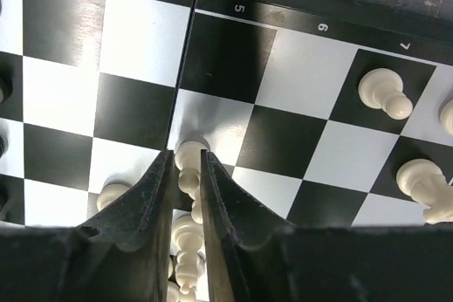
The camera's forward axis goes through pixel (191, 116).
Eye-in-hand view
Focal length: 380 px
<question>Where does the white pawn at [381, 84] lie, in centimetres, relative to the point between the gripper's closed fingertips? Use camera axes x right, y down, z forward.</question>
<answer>7.3, -2.9, -1.1</answer>
